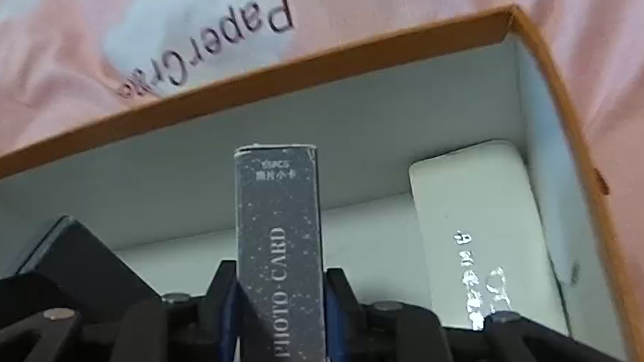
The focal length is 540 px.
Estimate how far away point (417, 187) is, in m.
0.261
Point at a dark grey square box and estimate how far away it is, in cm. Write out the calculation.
Pixel: (278, 206)
Edges: (239, 280), (323, 277)
Apparent size = sqrt((323 - 239)^2 + (280 - 277)^2) = 84 px
Real size: about 2.1 cm
Depth = focal length * real size / apparent size = 540 * 2.1 / 84 = 13.5 cm
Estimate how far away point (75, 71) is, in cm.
41.8
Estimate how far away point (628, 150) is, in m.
0.214
